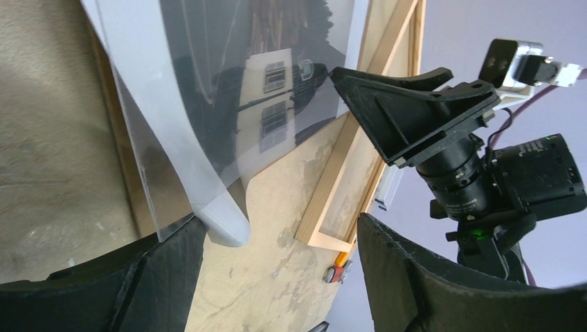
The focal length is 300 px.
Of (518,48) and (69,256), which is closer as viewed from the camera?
(69,256)

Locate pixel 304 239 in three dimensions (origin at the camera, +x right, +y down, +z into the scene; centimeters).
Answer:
(0.8, 8.7, 36.8)

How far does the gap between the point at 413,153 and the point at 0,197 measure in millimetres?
253

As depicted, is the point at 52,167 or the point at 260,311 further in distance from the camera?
the point at 260,311

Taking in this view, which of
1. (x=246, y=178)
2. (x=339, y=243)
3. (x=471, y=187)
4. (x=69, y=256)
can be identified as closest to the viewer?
(x=69, y=256)

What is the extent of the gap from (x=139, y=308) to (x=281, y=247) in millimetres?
270

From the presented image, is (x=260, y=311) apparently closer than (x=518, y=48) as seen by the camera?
No

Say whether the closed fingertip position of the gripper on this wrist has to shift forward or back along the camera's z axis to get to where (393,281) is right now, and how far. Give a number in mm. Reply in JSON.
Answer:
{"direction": "back", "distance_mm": 54}

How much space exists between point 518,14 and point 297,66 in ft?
1.746

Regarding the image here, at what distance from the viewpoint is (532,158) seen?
0.262m

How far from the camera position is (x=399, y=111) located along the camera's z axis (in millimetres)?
242

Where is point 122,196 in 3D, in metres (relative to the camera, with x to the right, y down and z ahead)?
(-0.084, 0.013, 0.142)

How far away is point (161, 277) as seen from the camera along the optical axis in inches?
3.82

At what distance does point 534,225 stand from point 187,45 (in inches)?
12.63

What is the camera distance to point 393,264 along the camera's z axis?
0.094m

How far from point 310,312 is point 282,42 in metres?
0.569

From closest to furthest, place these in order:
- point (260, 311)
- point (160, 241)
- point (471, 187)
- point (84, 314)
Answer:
point (84, 314) < point (160, 241) < point (471, 187) < point (260, 311)

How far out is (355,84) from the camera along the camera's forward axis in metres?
0.240

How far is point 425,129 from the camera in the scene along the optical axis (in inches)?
9.62

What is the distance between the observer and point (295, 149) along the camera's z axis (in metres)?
0.290

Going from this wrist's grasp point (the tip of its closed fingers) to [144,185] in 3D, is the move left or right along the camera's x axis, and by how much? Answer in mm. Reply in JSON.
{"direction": "left", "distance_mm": 69}

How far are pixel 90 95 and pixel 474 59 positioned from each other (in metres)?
0.763

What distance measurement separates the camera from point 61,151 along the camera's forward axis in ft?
0.368

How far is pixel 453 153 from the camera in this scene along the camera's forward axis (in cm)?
26.3

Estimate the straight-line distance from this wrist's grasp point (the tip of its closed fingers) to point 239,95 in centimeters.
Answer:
8.3

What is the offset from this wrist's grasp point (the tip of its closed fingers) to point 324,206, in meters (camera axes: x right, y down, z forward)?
(0.041, 0.023, 0.223)

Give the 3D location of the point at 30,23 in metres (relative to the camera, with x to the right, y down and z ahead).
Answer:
(-0.084, -0.045, 0.092)
